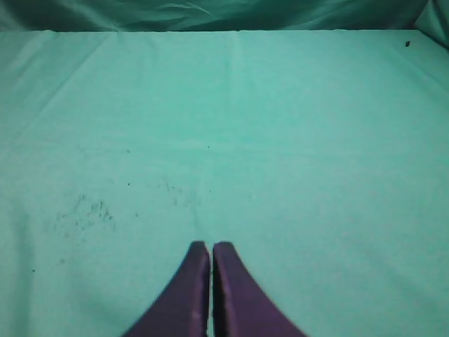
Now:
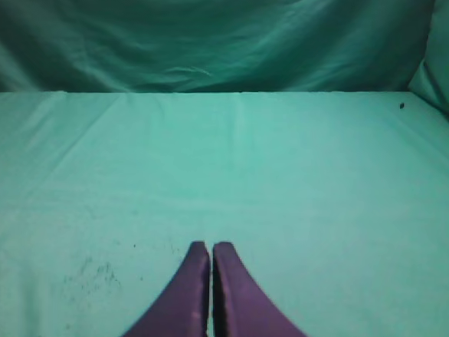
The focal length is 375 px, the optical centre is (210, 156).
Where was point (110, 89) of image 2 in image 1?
[100, 28]
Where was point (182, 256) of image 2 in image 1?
[177, 194]
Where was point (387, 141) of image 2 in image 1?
[390, 80]
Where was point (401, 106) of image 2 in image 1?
[407, 44]
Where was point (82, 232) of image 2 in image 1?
[74, 172]
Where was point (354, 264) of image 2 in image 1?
[351, 200]
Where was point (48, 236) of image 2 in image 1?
[40, 175]
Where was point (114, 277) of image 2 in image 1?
[108, 214]
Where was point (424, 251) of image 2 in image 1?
[423, 187]
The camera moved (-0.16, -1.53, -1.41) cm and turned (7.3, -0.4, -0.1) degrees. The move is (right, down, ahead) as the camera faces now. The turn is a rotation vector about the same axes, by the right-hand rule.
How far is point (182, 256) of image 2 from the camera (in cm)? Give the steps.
In image 1: (177, 194)
Lens distortion: small
With the camera's turn undone = (177, 194) rotated by (-7.3, 0.4, 0.1) degrees = (179, 243)
Parallax in y = 243 - 256 = -13 px
Pixels from centre = 243 - 156 = 87 px
Depth = (focal length * move down - pixels from centre * move ahead) / parallax = (375 * (-1.53) - 87 * (-1.41)) / (-13) = (-573.75 - (-122.67)) / (-13) = -451.08 / (-13) = 34.7 cm
